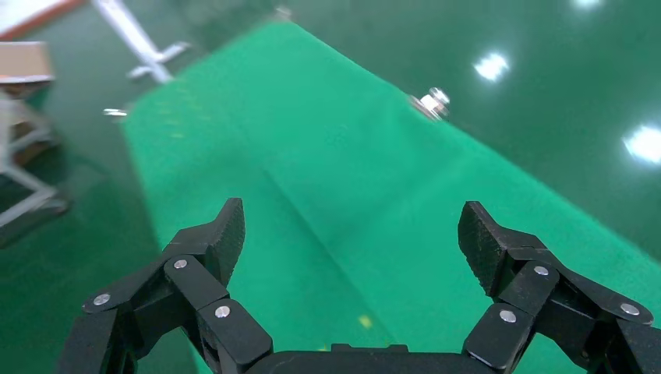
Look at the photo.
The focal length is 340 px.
distance camera the spot at [581, 236]
A rough figure will do. around 0.49 meters
From the camera, how far is the spot at [450, 260]? A rough figure will do. around 0.53 meters
Give an estimate of the distance between the spot at [450, 260] and the spot at [601, 121]. A rough figure will do. around 0.41 meters
What's the difference between how far the spot at [351, 125] is and how far the spot at [271, 266] is from the camera? A rough figure will do. around 0.13 meters
State how much farther from the camera the spot at [158, 223] is than the spot at [601, 121]. A rough figure will do. around 0.16 meters
distance camera the spot at [482, 58]
A rough figure will do. around 0.83 meters
